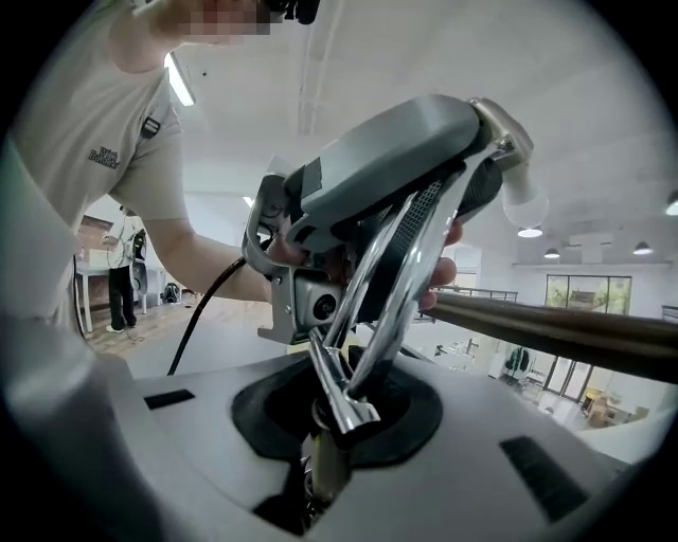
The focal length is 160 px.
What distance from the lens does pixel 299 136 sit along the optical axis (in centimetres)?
242.1

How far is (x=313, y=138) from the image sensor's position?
8.211 feet

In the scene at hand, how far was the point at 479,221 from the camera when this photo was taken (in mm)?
3728
